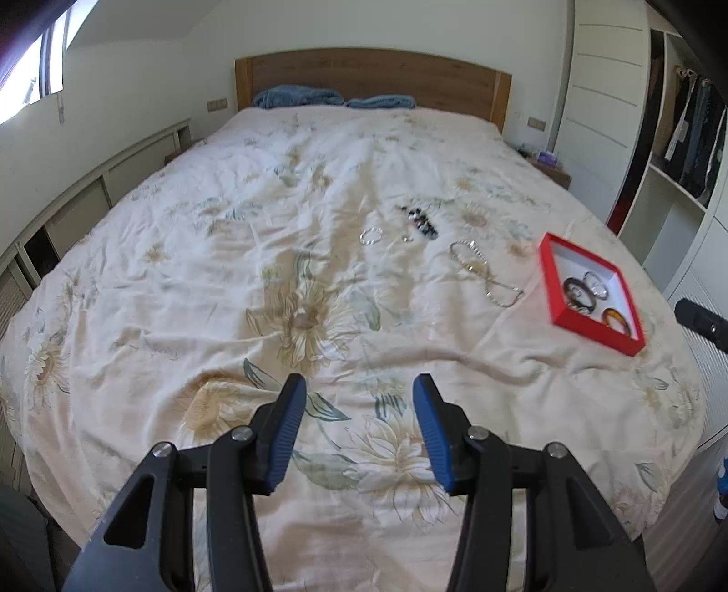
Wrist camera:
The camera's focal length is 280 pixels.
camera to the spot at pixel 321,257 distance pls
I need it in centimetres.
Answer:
39.9 cm.
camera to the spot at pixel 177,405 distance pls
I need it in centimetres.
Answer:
21.5 cm.
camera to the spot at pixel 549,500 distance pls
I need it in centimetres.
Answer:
4.6 cm.
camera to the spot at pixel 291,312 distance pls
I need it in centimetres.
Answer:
33.3 cm.
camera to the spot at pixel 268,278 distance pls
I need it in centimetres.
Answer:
33.7 cm.
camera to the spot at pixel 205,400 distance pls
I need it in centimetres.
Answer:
20.9 cm.
